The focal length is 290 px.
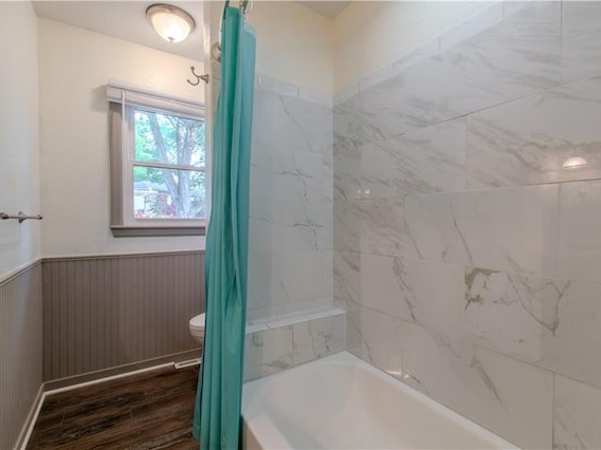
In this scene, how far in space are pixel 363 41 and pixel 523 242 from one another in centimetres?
129

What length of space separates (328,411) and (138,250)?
1843 millimetres

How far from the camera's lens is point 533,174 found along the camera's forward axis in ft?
2.92

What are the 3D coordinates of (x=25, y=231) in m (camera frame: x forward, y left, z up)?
(1.68, 1.56, -0.04)

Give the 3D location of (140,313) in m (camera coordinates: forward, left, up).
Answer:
(2.31, 1.27, -0.70)

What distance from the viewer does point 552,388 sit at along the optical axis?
33.6 inches

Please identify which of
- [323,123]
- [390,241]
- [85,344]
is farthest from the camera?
[85,344]

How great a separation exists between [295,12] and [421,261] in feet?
5.04

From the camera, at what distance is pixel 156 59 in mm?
2372

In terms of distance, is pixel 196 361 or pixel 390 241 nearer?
pixel 390 241

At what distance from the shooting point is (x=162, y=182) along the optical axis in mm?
2459

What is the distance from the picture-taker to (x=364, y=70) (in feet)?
5.04

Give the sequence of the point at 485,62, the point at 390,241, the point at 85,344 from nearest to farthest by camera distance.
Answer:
1. the point at 485,62
2. the point at 390,241
3. the point at 85,344

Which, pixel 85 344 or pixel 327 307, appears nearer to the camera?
pixel 327 307

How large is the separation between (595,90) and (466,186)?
0.42 m

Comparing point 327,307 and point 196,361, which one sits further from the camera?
point 196,361

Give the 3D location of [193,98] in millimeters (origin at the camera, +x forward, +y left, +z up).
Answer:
(2486, 918, 1085)

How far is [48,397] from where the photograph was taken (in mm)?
1992

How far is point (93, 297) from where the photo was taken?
7.12ft

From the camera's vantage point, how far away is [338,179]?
171cm

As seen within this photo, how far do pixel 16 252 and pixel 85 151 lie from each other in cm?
97

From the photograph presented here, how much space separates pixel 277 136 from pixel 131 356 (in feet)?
6.78

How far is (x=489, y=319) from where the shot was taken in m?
1.01
